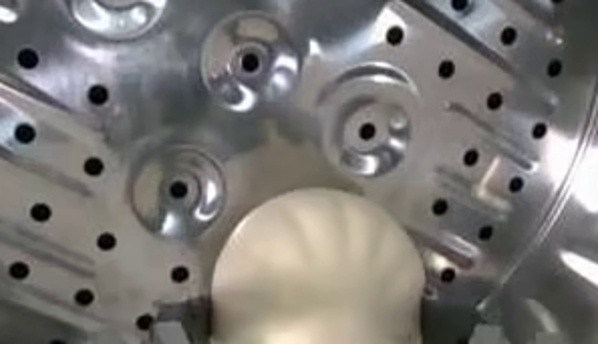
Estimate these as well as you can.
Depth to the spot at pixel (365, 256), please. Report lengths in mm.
about 226 mm
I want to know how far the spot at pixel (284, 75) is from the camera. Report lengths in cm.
about 23.0 cm
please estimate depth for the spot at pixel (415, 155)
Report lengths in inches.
about 9.8 in
